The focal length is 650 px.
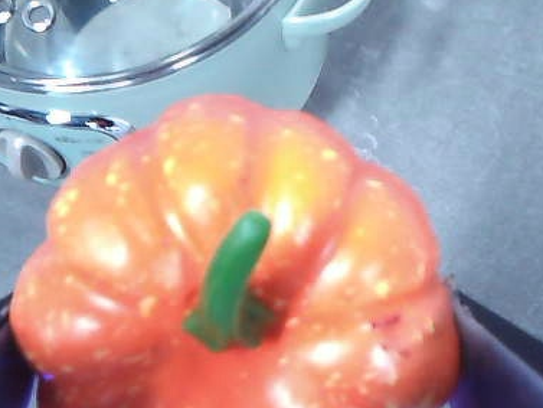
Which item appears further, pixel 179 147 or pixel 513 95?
pixel 513 95

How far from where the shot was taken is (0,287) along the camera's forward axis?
409 mm

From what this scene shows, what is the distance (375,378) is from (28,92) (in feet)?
0.83

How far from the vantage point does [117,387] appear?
0.339 ft

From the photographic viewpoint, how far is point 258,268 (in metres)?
0.10

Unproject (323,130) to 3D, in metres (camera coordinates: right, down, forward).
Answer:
(0.009, -0.013, 0.119)

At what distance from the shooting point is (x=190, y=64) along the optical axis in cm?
30.9

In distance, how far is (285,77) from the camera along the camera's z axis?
37.6 centimetres

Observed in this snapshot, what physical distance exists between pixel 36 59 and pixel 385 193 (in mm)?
399

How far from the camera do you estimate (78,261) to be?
0.342 ft

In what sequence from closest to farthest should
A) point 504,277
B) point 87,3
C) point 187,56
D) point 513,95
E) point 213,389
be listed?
point 213,389, point 187,56, point 504,277, point 513,95, point 87,3

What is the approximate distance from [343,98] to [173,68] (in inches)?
7.00

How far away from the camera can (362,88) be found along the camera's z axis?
45.8 centimetres

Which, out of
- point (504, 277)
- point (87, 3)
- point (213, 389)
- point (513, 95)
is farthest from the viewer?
point (87, 3)

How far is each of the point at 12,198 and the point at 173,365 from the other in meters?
0.37

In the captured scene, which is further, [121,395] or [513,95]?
[513,95]

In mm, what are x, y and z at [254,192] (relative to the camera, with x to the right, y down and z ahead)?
(-3, -2, 107)

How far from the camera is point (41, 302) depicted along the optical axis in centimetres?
10.6

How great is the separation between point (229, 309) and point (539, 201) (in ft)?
1.18

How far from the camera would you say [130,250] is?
103 millimetres

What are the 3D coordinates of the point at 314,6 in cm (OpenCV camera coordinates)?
(2.4, -10.8, 35.2)

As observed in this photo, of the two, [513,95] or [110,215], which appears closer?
[110,215]
